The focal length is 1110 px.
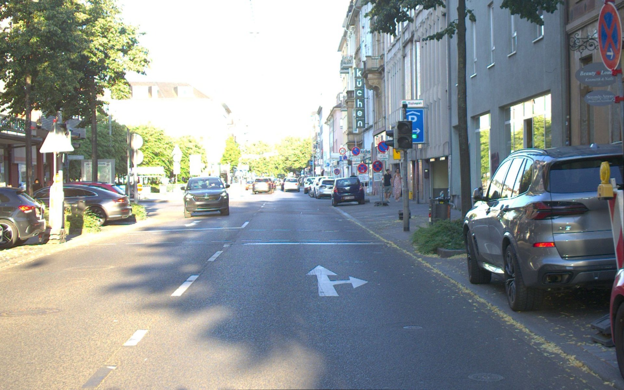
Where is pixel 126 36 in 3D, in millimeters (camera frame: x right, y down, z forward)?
(-7043, -5878, 42684)

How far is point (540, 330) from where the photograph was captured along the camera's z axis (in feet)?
36.1

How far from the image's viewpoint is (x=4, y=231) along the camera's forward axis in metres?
23.2

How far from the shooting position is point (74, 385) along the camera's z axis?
8.10 m

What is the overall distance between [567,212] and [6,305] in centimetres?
684

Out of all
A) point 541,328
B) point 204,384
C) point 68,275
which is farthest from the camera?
point 68,275

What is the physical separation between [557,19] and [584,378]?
65.3 feet

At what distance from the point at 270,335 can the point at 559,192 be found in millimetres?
3289

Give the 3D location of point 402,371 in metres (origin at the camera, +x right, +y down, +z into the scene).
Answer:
(0.73, 1.40, 8.72)

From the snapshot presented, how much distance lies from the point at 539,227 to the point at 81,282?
25.1ft

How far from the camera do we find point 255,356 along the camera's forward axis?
9379mm

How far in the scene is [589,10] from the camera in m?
25.0

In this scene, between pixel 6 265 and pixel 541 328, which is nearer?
pixel 541 328

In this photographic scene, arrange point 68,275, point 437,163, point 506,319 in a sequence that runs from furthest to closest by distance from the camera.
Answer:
point 437,163 > point 68,275 > point 506,319

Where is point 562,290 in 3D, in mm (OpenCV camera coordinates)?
(2647, 1029, 11663)

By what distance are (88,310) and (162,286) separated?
9.59 ft

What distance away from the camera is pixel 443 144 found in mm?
49129

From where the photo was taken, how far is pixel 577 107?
25819 millimetres

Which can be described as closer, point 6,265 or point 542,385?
point 542,385

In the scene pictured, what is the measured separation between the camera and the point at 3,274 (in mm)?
18459

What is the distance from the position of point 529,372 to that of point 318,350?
193 centimetres

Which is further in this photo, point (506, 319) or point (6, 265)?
point (6, 265)

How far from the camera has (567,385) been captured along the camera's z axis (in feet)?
27.0
